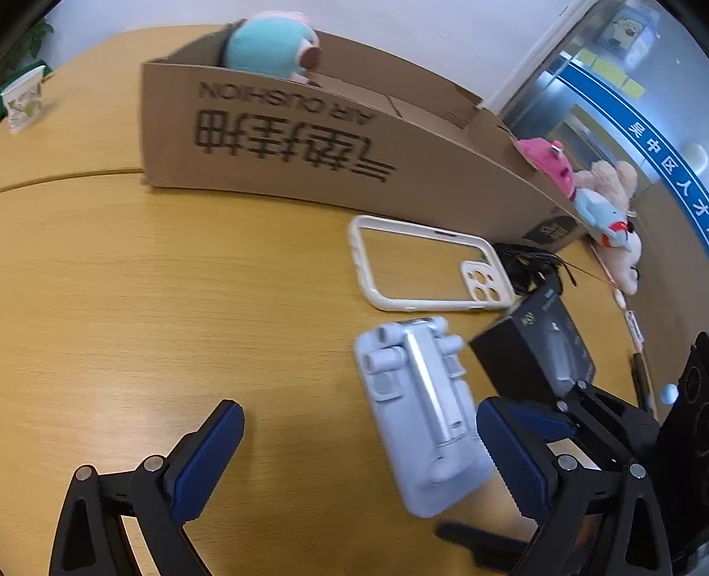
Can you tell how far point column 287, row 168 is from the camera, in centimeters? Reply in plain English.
In camera coordinates, point column 287, row 168 has a depth of 17.2 cm.

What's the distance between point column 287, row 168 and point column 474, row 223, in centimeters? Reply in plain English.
A straight line from point column 287, row 168 to point column 474, row 223 would be 17.0 cm long.

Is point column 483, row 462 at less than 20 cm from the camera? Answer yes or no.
yes

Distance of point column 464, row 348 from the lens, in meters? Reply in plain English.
Point column 464, row 348 has a depth from the camera of 0.197 m.

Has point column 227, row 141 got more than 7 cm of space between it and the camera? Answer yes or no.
yes

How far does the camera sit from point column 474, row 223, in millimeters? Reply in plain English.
Point column 474, row 223 sits 246 mm from the camera.

